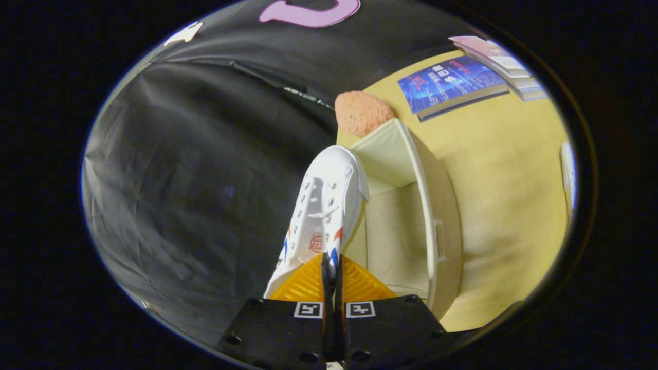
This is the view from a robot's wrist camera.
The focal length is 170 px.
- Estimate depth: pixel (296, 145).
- Approximately 24.7 in.
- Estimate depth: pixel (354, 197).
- Approximately 5.9 in.
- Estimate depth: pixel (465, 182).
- Approximately 8.6 in.
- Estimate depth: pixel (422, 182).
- Approximately 4.5 in.
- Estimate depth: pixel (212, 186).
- Approximately 17.4 in.
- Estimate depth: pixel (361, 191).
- Approximately 6.1 in.
